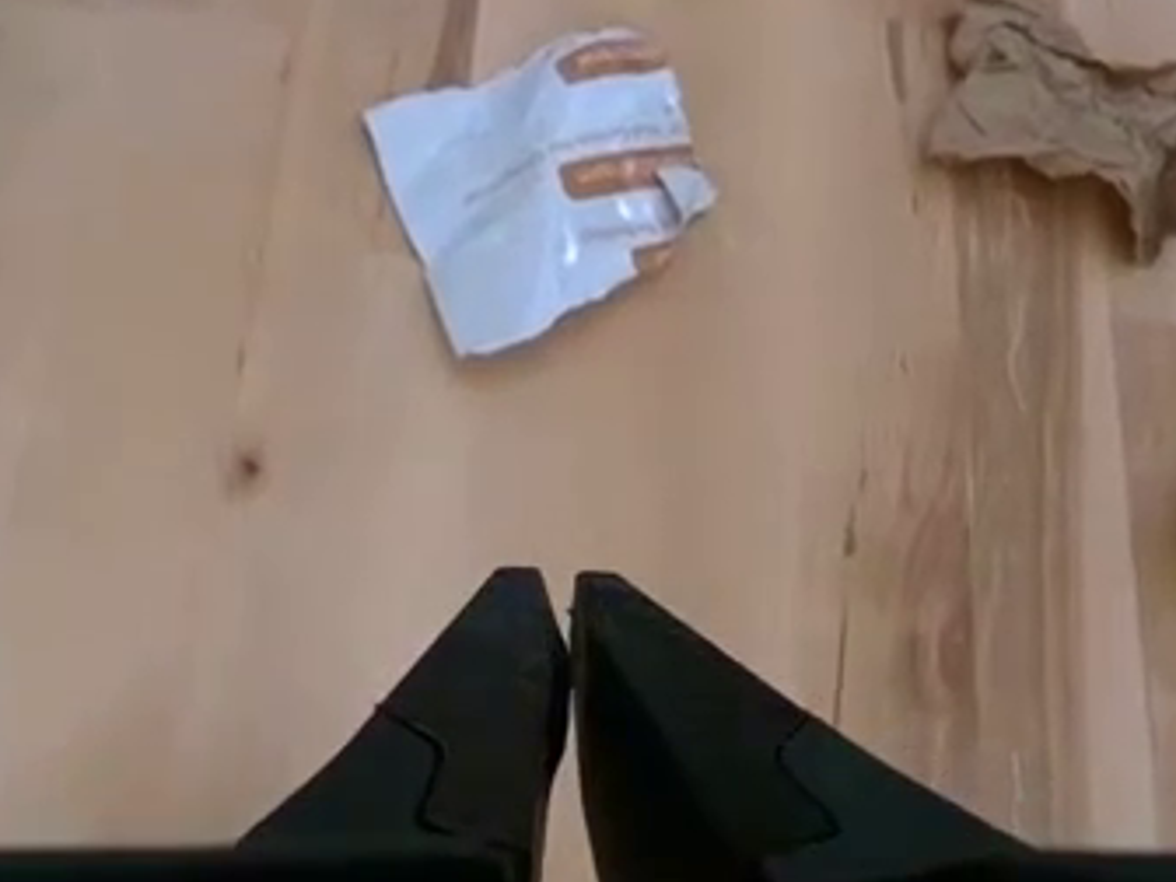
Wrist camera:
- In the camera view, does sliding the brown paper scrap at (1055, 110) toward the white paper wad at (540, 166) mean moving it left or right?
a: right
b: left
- b
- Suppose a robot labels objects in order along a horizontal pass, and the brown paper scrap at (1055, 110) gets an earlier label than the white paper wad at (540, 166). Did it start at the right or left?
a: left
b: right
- b
